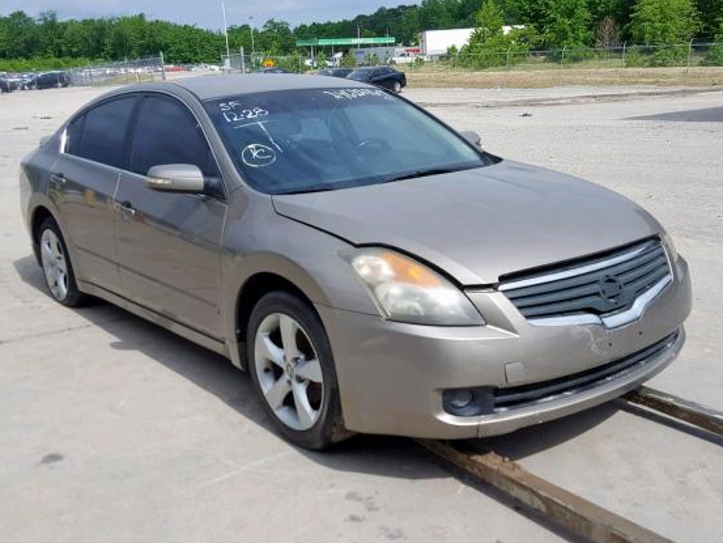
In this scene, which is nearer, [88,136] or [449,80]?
[88,136]

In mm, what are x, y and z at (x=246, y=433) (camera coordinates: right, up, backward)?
(-554, -781, -4074)

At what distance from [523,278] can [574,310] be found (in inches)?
9.7

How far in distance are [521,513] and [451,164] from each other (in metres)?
2.10

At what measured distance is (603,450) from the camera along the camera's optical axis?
3714 mm

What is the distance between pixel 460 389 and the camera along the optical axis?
128 inches

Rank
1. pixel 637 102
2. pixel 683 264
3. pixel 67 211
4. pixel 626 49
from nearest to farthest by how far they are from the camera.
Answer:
pixel 683 264 < pixel 67 211 < pixel 637 102 < pixel 626 49

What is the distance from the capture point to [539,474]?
3.53 meters

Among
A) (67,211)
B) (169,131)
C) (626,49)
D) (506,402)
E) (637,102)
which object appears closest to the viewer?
(506,402)

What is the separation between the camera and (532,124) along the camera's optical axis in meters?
20.3

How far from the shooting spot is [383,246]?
3.45 metres

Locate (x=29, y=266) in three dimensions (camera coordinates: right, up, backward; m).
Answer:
(-3.06, 0.05, -7.80)

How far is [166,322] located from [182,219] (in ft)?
2.25

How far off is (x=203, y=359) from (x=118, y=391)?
0.62m

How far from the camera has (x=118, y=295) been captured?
17.6 ft

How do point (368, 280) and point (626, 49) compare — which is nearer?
point (368, 280)

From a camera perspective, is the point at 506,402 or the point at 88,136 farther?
the point at 88,136

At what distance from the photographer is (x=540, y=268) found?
334cm

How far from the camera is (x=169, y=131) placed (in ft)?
16.0

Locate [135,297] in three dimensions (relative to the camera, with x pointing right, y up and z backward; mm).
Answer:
(-1366, -158, -5114)

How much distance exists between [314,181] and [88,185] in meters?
2.00

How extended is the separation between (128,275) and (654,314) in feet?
9.99

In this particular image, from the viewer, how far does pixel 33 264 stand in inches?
309
